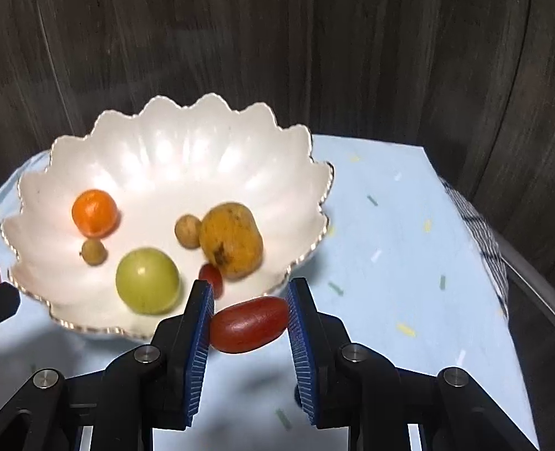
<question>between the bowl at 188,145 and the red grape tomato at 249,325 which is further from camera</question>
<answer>the bowl</answer>
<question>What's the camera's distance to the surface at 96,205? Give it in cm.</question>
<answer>roughly 27.7 cm</answer>
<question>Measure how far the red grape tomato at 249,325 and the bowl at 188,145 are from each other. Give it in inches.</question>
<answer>roughly 11.7 in</answer>
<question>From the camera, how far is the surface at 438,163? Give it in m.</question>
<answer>roughly 0.421 m</answer>
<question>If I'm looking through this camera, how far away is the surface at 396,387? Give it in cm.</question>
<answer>roughly 6.5 cm</answer>
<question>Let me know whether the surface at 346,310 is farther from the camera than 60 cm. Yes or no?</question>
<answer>no</answer>
